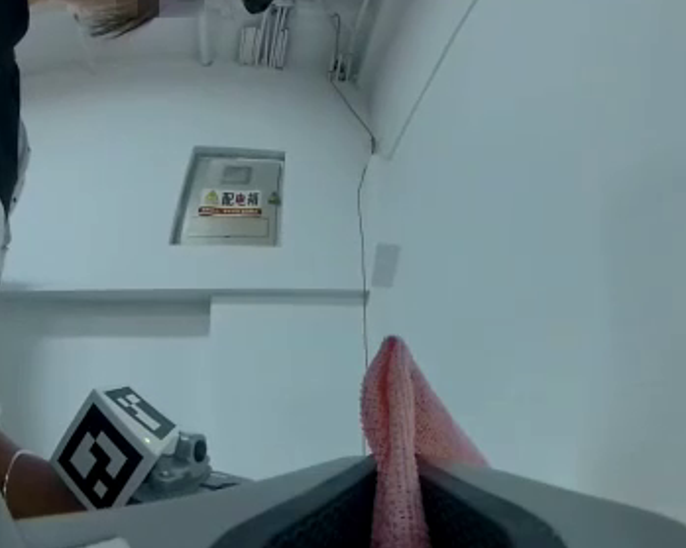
- depth to the spot at (x=262, y=389) (centimetres): 109.0
- depth to the spot at (x=431, y=446) (centimetres): 9.7
- depth to the spot at (x=250, y=254) (centimetres): 125.4
